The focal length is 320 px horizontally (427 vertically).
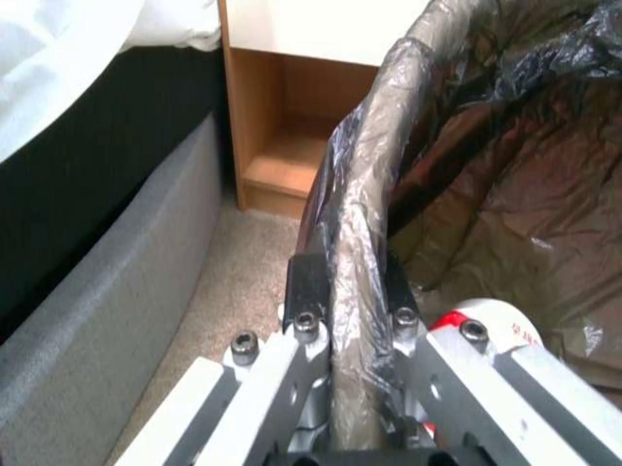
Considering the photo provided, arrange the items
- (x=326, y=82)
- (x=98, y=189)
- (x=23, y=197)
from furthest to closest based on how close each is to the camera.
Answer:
(x=326, y=82) → (x=98, y=189) → (x=23, y=197)

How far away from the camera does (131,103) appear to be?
0.408m

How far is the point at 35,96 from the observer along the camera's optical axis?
20.4 centimetres

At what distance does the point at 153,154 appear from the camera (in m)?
0.477

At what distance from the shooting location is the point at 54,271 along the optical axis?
353 millimetres

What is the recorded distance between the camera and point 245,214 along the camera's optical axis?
72.6cm

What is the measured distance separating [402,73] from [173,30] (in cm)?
41.3

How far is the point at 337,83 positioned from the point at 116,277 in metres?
0.640

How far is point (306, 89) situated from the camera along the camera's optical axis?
85.4cm

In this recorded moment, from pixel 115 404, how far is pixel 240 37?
0.472m

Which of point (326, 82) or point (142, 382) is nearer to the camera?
point (142, 382)

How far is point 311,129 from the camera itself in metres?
0.843

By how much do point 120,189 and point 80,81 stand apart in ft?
0.737

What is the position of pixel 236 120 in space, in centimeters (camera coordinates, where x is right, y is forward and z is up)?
(-15.0, 64.4, 17.6)

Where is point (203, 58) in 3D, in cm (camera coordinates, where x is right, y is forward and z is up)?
(-18.5, 54.5, 23.0)

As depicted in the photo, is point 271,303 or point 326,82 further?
point 326,82

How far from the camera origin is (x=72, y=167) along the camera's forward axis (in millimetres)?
344

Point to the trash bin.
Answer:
(362, 168)
